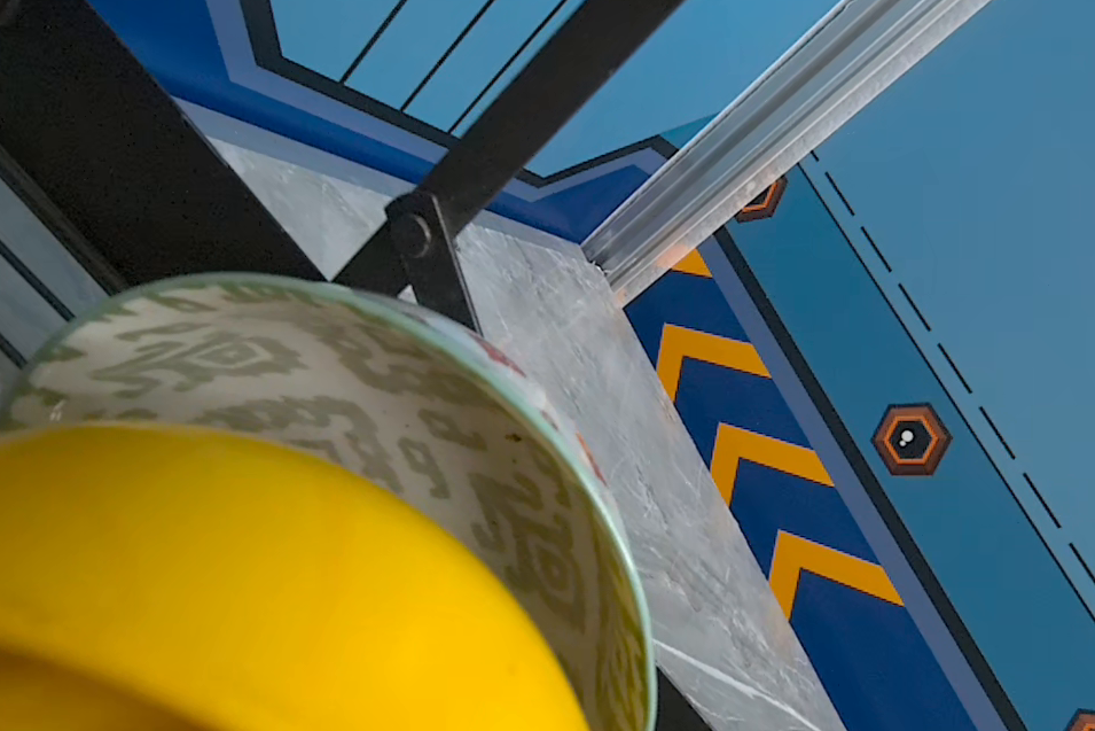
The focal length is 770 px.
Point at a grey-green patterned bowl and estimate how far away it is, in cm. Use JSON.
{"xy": [320, 367], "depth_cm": 12.4}
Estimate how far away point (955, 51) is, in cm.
48.8
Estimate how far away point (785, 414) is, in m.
0.542
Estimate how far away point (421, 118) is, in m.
0.396
